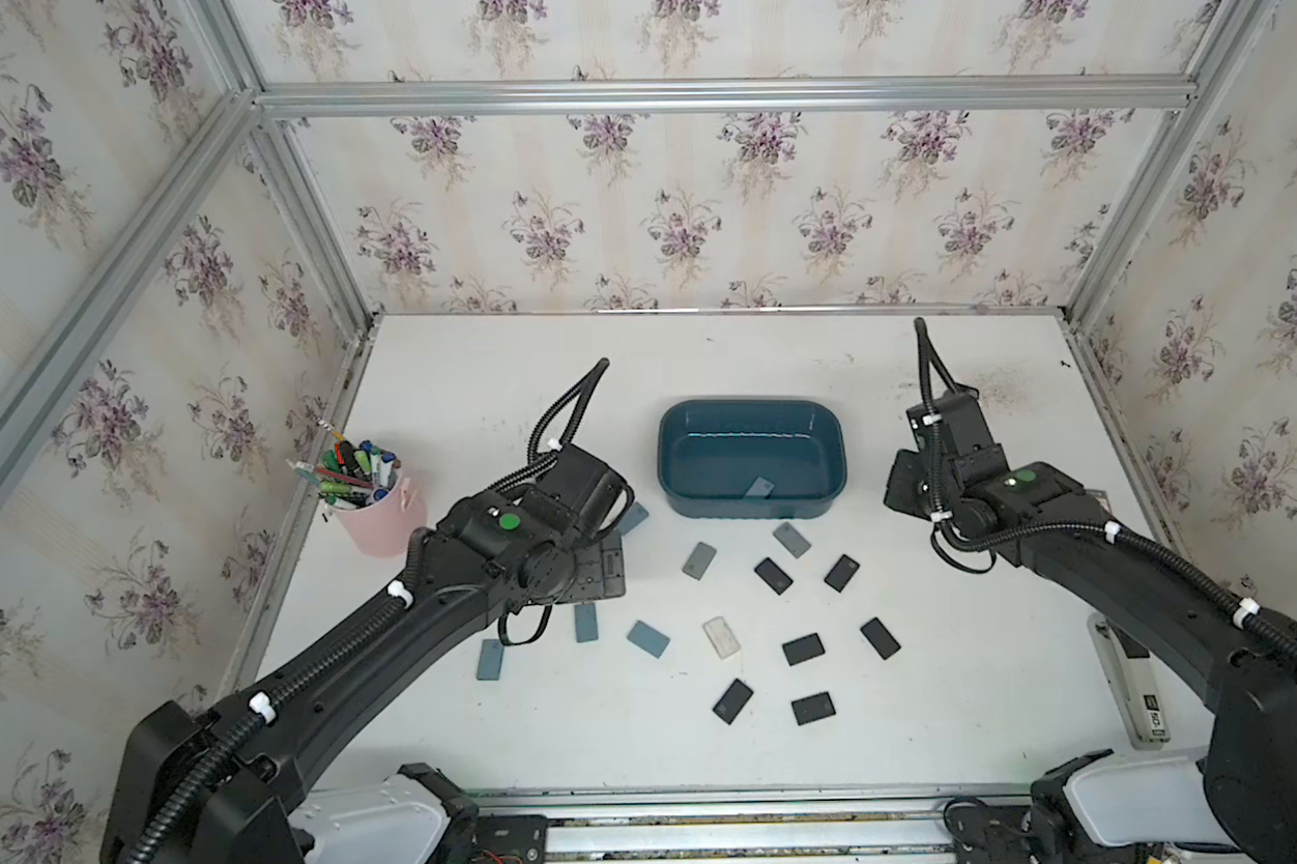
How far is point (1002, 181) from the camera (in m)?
1.10
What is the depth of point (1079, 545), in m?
0.55
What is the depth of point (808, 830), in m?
0.76
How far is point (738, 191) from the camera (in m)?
1.11
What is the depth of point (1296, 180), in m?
0.85
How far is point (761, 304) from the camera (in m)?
1.26
